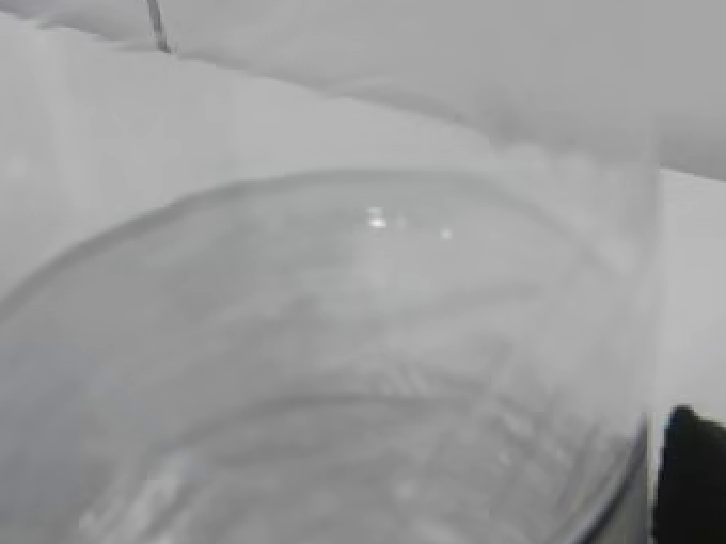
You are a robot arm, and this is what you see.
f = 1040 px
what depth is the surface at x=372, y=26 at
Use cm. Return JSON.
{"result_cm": 40.9}
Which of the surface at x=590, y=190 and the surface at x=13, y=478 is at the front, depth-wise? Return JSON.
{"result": "surface at x=13, y=478"}
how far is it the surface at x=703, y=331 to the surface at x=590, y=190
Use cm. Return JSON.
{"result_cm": 7.8}
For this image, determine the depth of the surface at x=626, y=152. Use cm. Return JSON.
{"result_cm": 35.4}
